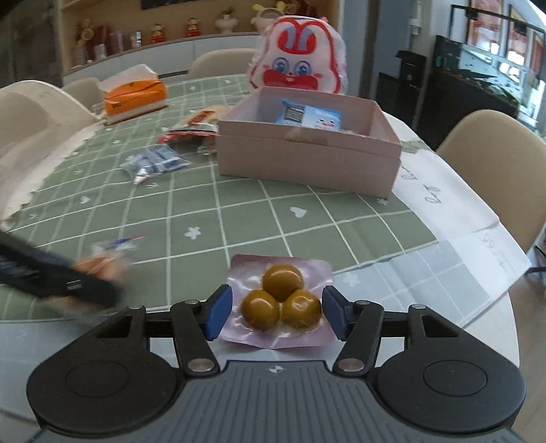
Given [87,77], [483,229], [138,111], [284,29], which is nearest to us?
[483,229]

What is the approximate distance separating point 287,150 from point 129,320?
0.221 m

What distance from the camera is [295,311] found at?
14.9cm

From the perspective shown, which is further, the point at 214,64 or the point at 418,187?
the point at 214,64

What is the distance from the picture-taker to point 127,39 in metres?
1.040

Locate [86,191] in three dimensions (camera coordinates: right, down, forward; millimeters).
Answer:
(-256, -53, 271)

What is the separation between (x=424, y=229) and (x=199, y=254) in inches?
8.60

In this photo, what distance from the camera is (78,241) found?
20.4cm

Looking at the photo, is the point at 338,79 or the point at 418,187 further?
the point at 338,79

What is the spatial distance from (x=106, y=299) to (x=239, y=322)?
0.288 ft

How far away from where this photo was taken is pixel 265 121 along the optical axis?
414 mm

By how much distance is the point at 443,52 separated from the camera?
141.6cm

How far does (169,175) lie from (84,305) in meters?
0.209

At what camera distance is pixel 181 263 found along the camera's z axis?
19.5 centimetres

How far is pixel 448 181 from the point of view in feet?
1.013

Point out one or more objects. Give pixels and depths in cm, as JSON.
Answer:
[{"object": "white paper sheet", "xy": [460, 211], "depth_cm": 25.9}, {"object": "rabbit-faced bag", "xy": [300, 65], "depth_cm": 44.6}, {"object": "blue packet", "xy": [311, 116], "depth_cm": 31.9}, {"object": "pink open box", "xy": [306, 163], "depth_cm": 26.0}]

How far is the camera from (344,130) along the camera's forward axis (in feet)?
1.322

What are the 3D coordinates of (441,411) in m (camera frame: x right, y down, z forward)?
(0.034, 0.038, 0.034)
